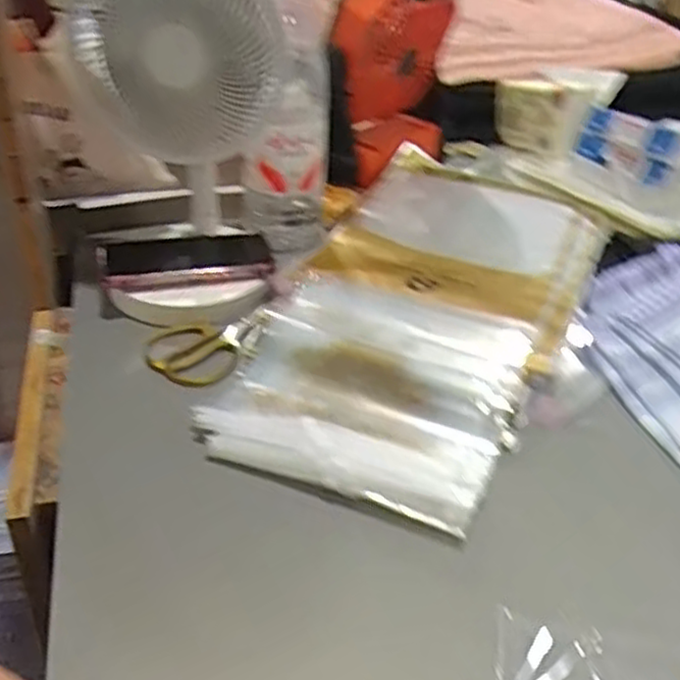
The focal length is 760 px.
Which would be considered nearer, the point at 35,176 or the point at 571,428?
the point at 571,428

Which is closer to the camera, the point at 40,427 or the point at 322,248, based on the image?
the point at 40,427

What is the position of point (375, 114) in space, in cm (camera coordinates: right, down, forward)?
(4.5, -28.8, 97.3)

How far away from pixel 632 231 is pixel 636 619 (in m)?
0.500

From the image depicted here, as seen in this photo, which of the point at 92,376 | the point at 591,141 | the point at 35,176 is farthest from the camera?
the point at 591,141

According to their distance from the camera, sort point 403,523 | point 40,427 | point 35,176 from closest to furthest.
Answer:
point 403,523 < point 40,427 < point 35,176

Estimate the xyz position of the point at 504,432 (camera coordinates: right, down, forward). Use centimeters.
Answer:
(12.9, 7.3, 61.0)

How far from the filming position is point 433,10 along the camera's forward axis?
90.6cm

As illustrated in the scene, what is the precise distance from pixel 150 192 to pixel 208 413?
369 millimetres

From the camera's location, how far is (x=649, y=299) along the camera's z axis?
0.731 metres

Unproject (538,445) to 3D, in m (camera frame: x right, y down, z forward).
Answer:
(0.154, 0.081, 0.604)

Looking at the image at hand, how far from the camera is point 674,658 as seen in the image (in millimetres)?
466

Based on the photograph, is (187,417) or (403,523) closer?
(403,523)

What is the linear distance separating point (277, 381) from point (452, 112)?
0.581 meters

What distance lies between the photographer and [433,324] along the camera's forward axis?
0.711 metres

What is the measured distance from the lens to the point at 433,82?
3.379ft

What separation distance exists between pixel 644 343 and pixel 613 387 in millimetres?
61

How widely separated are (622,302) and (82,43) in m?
0.565

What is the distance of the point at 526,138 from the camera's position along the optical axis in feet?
3.532

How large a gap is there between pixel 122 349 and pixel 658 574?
0.472 meters

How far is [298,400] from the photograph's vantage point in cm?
63.9

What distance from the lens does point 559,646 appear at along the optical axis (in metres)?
0.454

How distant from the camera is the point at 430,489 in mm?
547
